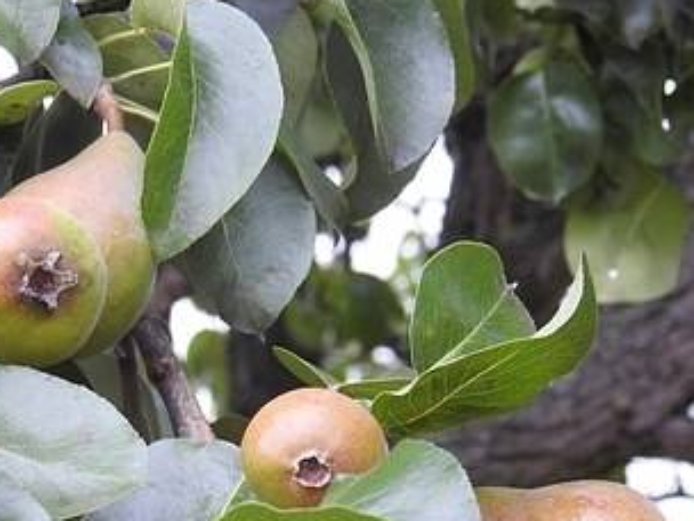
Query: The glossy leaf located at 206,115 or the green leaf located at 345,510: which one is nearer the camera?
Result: For the glossy leaf located at 206,115 versus the green leaf located at 345,510, closer to the camera is the green leaf.
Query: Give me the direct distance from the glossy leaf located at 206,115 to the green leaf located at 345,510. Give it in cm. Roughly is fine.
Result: As the crow flies, the glossy leaf located at 206,115 to the green leaf located at 345,510 is 18 cm.
